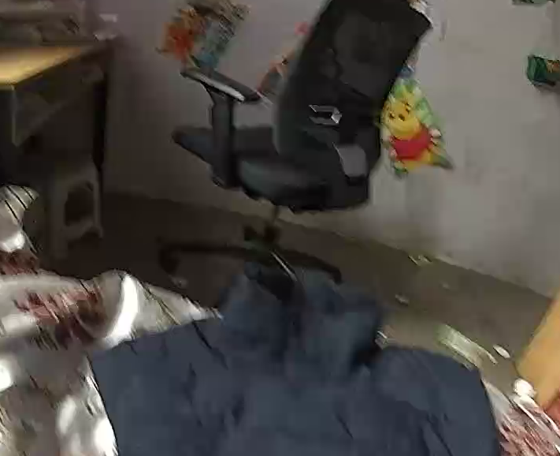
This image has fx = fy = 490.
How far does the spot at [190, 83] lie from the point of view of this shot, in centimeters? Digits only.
191.2
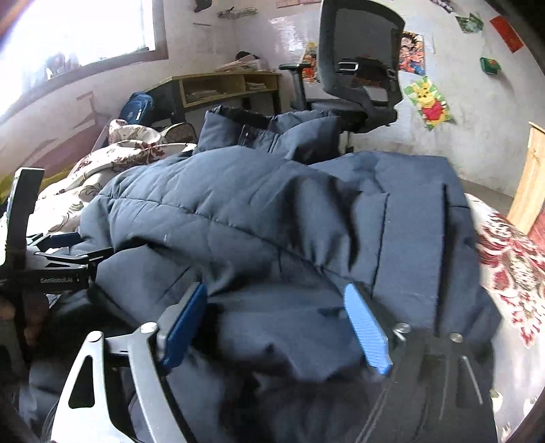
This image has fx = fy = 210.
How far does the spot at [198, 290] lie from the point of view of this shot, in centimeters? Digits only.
9.8
